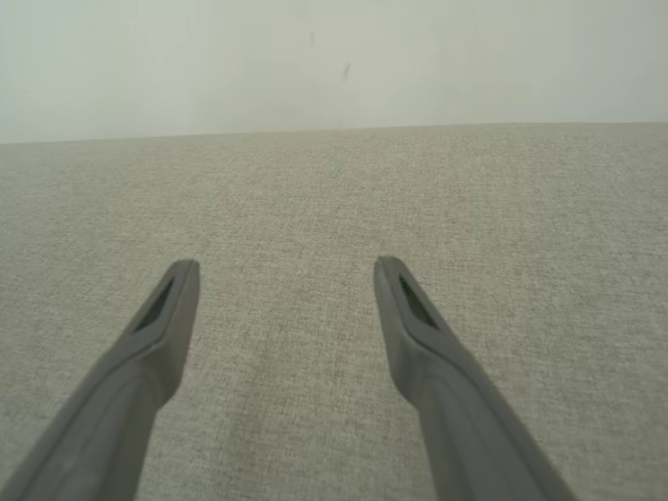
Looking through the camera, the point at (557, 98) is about 430 millimeters away.
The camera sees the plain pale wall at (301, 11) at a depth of 432 millimeters.
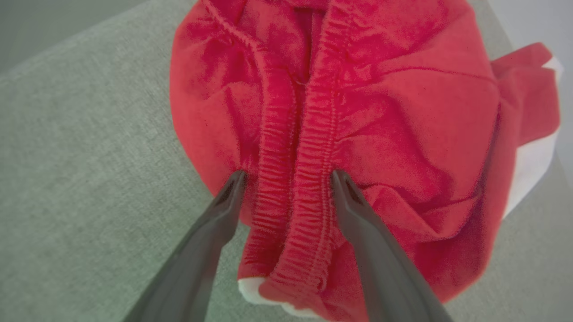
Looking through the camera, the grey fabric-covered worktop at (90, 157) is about 96 millimeters away.
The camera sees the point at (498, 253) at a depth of 160 millimeters.
